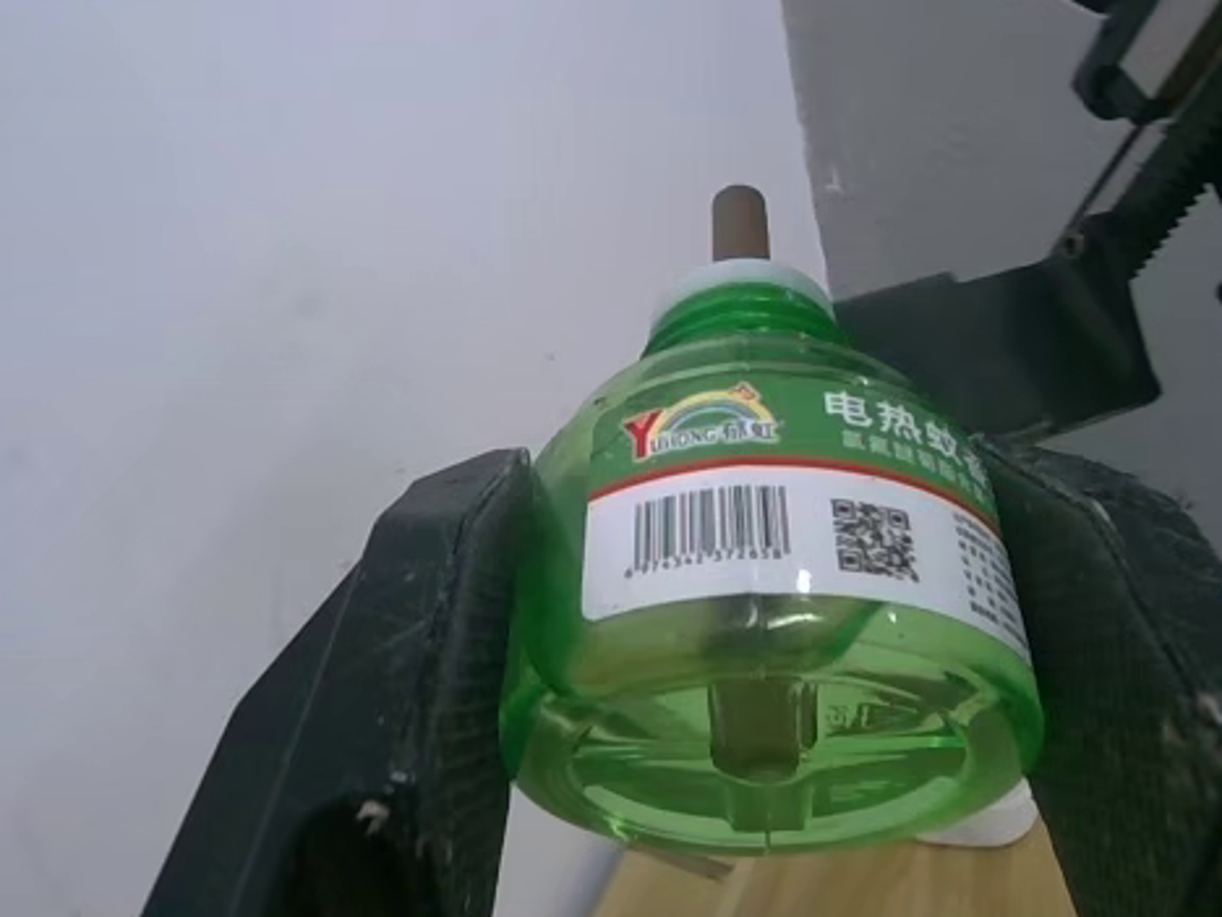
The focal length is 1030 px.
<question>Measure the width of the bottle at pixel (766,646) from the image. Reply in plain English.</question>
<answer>The real-world width of the bottle at pixel (766,646) is close to 3.7 cm.</answer>
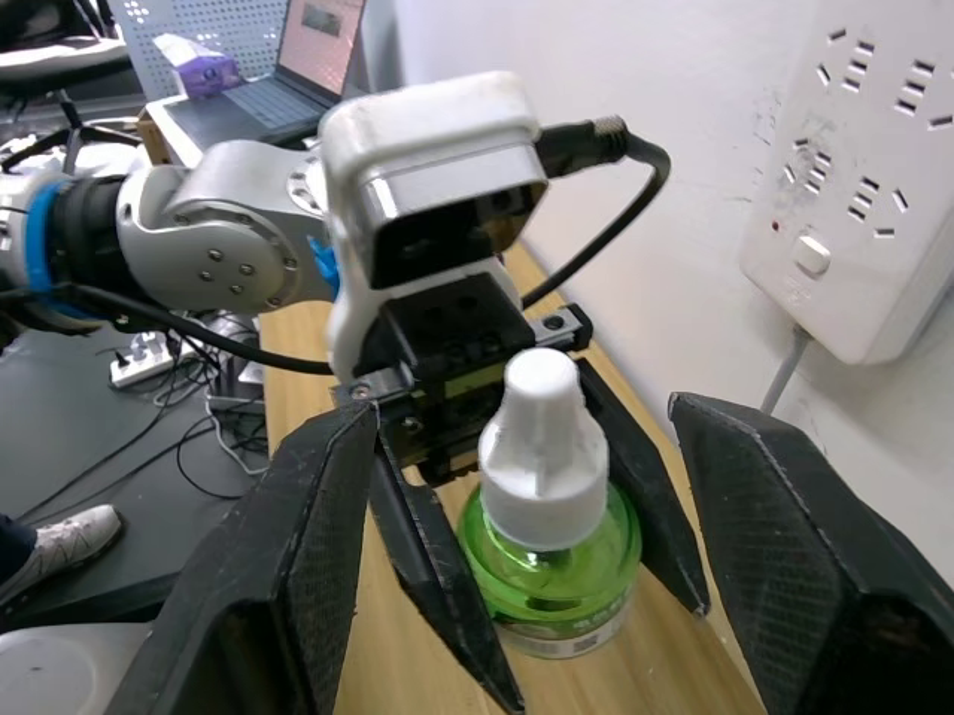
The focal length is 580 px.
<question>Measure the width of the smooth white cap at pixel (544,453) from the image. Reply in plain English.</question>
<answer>The real-world width of the smooth white cap at pixel (544,453) is close to 2.6 cm.</answer>
